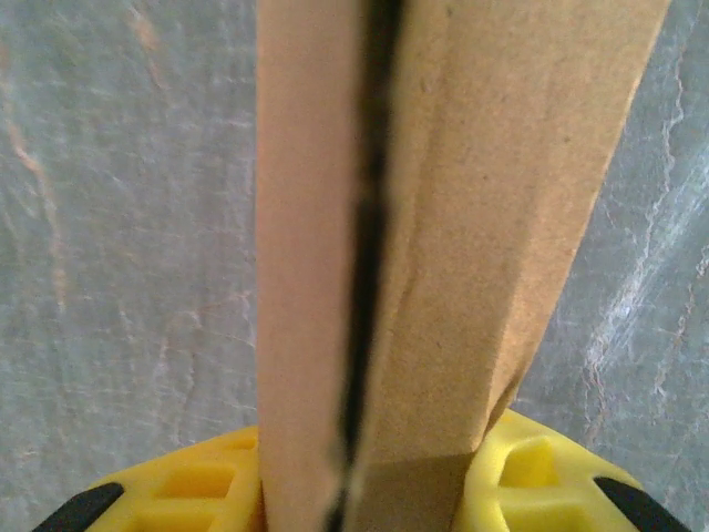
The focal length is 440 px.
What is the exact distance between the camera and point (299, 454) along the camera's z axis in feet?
0.214

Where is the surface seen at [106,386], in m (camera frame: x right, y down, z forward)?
(-0.165, 0.081, 0.295)

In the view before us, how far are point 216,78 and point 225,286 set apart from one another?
11.2 centimetres

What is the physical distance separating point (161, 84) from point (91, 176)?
0.073 meters

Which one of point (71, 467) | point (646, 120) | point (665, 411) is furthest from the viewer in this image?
point (71, 467)

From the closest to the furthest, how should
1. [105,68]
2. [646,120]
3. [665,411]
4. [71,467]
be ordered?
[646,120] → [665,411] → [105,68] → [71,467]

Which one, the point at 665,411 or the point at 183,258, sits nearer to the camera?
the point at 665,411

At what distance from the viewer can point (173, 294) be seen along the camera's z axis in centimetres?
26.2

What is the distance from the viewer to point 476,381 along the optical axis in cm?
6.2

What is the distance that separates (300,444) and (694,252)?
0.663 feet

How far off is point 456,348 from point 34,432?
383mm

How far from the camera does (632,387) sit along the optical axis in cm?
20.8

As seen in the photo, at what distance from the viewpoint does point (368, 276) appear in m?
0.056

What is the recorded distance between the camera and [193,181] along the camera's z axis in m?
0.240

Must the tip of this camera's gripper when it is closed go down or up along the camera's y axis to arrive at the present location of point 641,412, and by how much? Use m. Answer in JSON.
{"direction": "down", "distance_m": 0.036}

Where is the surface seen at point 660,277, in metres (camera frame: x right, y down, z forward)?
(0.140, 0.005, 0.193)

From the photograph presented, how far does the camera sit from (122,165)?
0.817 feet

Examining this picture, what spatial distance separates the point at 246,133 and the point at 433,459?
0.199 metres

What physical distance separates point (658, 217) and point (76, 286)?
1.069 ft

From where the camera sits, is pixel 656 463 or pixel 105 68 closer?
pixel 656 463

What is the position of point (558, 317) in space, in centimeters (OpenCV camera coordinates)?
(10.1, 2.4, 20.9)

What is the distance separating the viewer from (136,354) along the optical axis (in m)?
0.281

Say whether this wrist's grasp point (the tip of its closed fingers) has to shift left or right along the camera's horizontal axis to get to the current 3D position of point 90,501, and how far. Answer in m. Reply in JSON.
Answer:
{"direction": "left", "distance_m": 0.037}

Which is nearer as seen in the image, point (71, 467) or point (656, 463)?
point (656, 463)

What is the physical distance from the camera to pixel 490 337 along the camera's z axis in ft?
0.198

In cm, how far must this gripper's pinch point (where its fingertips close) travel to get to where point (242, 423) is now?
20.2

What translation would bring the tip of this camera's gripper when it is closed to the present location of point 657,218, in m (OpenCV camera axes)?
(0.133, -0.056, 0.094)
